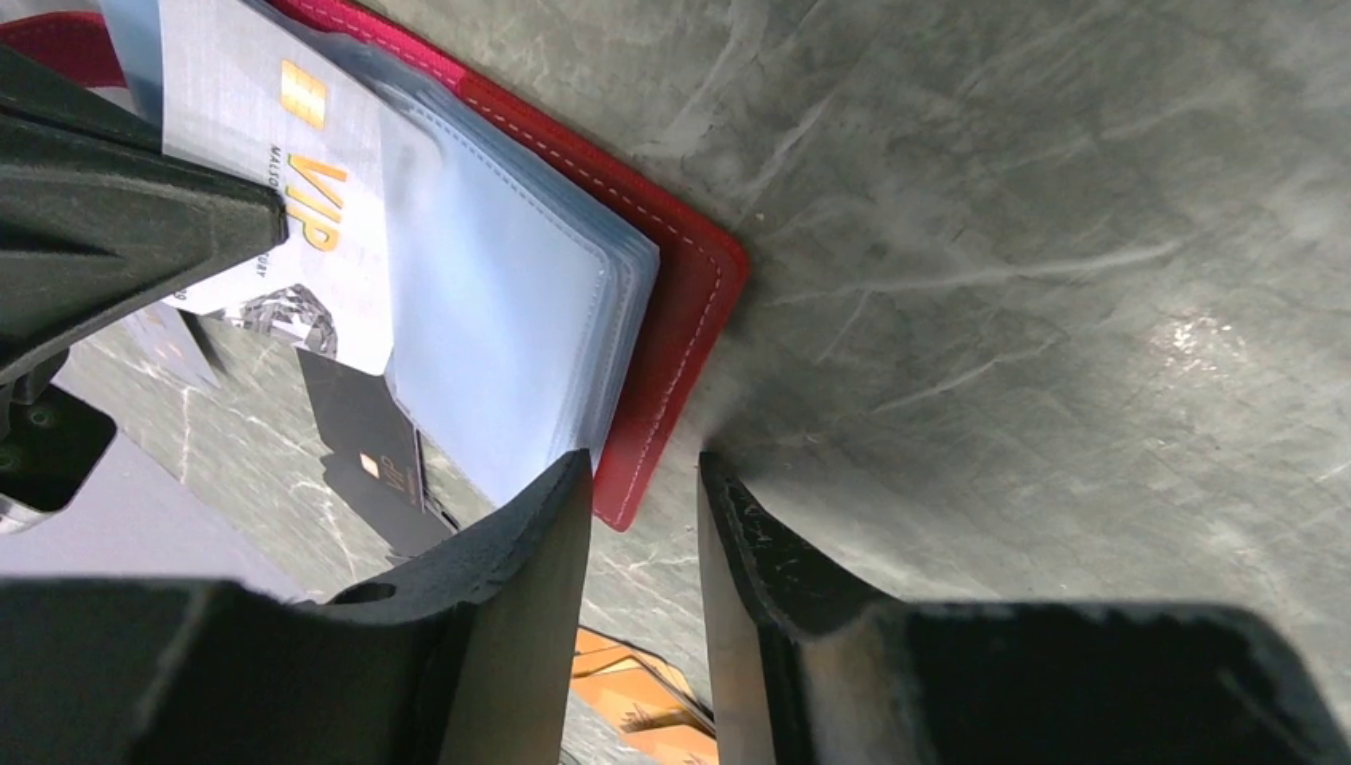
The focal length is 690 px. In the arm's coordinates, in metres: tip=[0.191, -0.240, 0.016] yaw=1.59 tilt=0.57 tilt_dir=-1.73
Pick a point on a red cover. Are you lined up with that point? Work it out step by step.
Red cover: at (58, 39)
Going straight down, the gripper lands at: (651, 460)
Error right in the image ≈ -0.161 m
Error up in the image ≈ 0.061 m
Image right, in the arm's axes = (cos(yaw), sin(yaw)) = (cos(1.59), sin(1.59)) = (-0.019, 1.000)
Image up, in the arm's axes = (-sin(yaw), cos(yaw)) = (-1.000, -0.019)
Move = error right · image right + error up · image up = -0.161 · (-0.019, 1.000) + 0.061 · (-1.000, -0.019) = (-0.058, -0.162) m
New position = tip + move = (0.191, -0.240) + (-0.058, -0.162) = (0.133, -0.402) m
Distance to move = √((-0.058)² + (-0.162)²) = 0.172 m
Lined up (within 0.02 m)? 0.172 ≥ 0.02, so no
